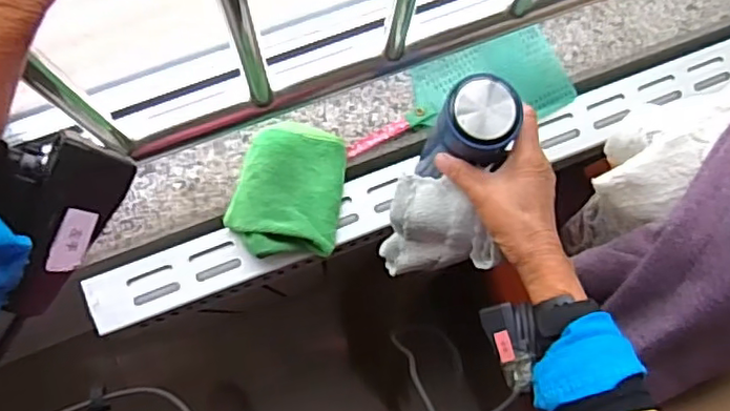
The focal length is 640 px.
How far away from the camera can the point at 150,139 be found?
0.59 meters

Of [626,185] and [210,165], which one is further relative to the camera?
[210,165]

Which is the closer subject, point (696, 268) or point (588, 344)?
point (588, 344)

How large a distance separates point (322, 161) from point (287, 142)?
0.137ft

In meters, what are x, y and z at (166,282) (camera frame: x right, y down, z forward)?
(-0.204, 0.083, 0.667)

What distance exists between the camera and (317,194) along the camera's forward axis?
0.68m

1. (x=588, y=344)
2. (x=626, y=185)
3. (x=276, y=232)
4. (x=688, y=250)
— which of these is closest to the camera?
(x=588, y=344)

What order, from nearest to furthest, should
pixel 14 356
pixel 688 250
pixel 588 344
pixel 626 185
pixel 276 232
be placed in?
pixel 588 344
pixel 688 250
pixel 626 185
pixel 276 232
pixel 14 356

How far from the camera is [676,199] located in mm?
517

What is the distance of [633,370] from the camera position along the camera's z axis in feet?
1.42

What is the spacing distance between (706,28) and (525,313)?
500mm

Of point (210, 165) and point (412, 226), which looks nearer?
point (412, 226)

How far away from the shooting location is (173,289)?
66.6 cm

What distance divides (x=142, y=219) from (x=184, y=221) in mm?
42

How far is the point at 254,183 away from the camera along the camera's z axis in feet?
2.21

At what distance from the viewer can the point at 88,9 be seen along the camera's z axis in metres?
0.70

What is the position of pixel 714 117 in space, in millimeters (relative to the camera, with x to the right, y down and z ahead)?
(296, -72, 533)

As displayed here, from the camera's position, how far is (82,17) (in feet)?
2.28

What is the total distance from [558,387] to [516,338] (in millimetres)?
60

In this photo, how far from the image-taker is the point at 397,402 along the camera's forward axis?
1303mm

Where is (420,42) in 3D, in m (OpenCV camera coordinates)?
(0.055, -0.152, 0.629)

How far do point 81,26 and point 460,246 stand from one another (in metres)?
0.45

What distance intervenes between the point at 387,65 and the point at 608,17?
32.1 cm
